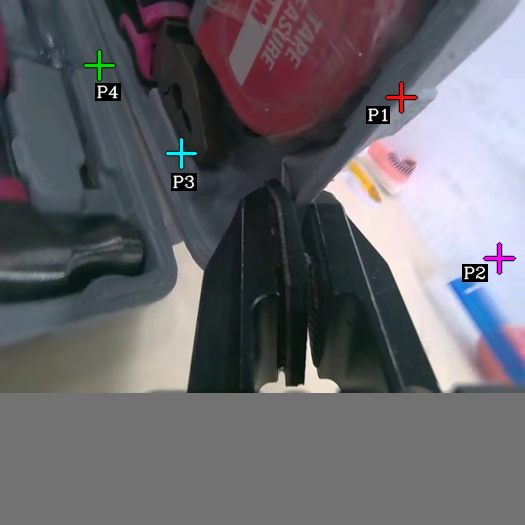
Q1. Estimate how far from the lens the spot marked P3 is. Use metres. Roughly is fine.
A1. Estimated at 0.12 m.

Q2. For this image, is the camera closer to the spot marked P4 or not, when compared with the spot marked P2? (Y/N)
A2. Y.

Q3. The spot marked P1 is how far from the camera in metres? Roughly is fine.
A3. Maybe 0.06 m.

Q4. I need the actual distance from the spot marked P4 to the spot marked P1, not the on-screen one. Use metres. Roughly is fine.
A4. ~0.14 m

